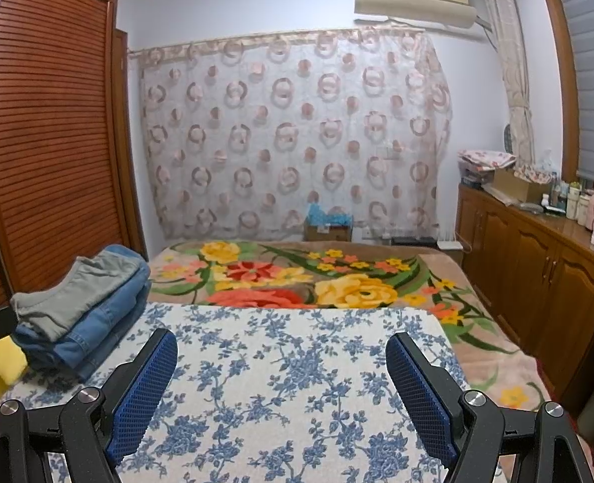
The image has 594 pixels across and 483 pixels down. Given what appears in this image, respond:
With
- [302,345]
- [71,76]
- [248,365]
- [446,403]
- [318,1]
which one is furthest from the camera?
[318,1]

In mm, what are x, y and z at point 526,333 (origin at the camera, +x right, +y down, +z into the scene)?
(1173, 453, 1192)

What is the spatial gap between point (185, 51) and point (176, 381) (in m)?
2.30

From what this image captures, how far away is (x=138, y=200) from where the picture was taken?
221.0 cm

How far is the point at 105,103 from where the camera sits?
1098 millimetres

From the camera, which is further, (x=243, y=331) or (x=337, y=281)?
(x=337, y=281)

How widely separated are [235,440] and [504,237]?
5.723ft

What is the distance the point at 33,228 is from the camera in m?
0.75

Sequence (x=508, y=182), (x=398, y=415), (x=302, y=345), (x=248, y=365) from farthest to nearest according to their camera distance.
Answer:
(x=508, y=182), (x=302, y=345), (x=248, y=365), (x=398, y=415)

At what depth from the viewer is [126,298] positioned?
45.2 centimetres

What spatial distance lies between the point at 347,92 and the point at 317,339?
1902mm

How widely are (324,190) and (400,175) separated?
558 mm

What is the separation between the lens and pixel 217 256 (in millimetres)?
1452

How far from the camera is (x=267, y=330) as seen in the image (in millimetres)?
482

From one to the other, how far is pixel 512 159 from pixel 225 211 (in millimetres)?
2091

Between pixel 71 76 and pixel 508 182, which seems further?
pixel 508 182

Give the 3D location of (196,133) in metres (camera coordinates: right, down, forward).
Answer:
(-0.731, -0.798, 2.077)

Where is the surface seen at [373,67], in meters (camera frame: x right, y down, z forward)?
(0.538, -1.194, 1.837)

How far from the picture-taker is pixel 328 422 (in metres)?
0.31

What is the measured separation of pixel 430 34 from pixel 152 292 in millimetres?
2362

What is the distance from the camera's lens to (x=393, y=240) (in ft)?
7.10

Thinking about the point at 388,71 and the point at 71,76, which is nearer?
the point at 71,76

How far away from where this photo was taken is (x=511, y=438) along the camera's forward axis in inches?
2.26
